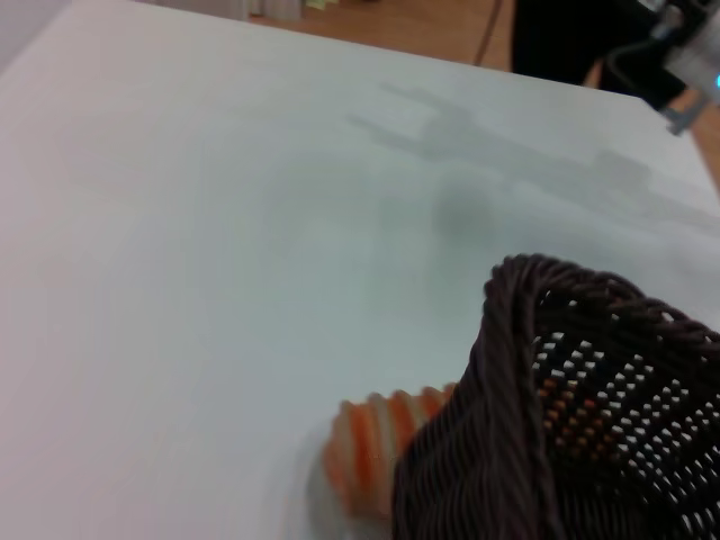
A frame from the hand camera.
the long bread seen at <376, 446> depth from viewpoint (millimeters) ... 344
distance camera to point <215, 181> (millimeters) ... 538
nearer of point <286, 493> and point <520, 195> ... point <286, 493>
